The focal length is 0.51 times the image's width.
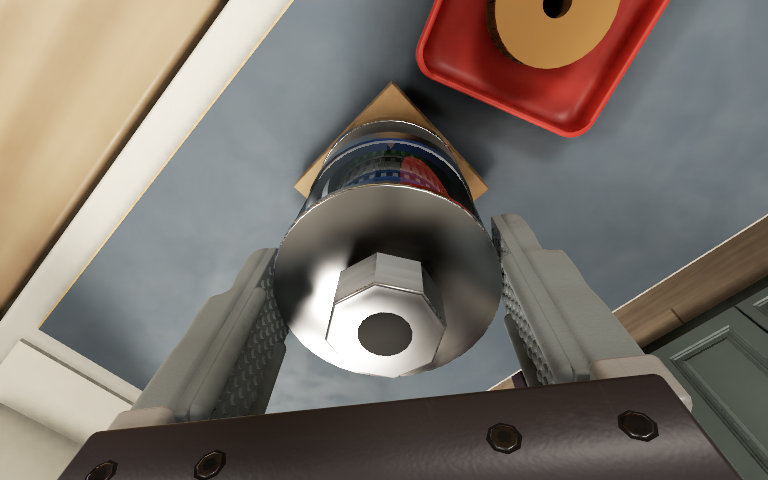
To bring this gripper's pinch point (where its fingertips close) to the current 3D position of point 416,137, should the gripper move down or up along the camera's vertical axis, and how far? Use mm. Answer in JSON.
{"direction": "up", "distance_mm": 54}

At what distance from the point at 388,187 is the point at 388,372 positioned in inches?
2.21

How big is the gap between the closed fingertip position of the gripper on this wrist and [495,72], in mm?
132

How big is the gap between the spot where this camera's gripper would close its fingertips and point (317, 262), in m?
0.034

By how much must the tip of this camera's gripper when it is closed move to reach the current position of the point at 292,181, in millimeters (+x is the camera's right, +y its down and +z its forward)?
(-58, -46, 99)

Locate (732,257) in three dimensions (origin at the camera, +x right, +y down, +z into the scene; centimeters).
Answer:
(110.9, 5.6, 128.8)

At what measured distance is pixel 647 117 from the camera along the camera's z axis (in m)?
0.230

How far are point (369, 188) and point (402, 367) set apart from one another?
0.180 ft

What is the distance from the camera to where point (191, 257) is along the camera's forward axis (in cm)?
27.9

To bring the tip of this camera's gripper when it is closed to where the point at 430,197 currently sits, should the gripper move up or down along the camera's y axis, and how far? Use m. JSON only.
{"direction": "up", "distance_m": 0.022}

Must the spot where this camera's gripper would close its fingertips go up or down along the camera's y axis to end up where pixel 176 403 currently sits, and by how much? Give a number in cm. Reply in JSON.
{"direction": "down", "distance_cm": 2.6}

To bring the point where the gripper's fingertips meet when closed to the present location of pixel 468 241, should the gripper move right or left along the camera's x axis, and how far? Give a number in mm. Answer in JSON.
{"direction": "right", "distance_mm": 25}

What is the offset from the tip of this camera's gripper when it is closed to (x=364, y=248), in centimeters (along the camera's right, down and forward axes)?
(-0.7, -0.7, -2.9)

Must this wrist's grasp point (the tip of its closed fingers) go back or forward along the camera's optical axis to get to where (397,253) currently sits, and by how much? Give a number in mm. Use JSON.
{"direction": "back", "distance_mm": 29}

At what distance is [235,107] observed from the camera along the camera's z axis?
23.3cm

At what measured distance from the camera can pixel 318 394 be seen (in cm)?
33.5

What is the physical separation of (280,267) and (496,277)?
0.070 metres

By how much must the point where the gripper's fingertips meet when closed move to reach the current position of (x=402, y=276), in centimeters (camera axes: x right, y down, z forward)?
(0.4, 0.1, -3.8)

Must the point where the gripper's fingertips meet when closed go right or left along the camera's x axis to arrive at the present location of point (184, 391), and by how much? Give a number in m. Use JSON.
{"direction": "left", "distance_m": 0.046}

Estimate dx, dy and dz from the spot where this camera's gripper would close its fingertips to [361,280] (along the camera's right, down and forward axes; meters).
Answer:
(-0.008, 0.002, -0.039)
